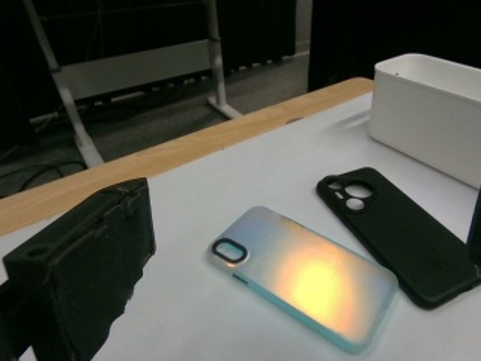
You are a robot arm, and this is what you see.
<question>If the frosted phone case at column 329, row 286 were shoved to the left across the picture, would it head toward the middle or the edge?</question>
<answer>the middle</answer>
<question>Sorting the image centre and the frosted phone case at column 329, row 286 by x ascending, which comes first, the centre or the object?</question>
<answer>the centre</answer>
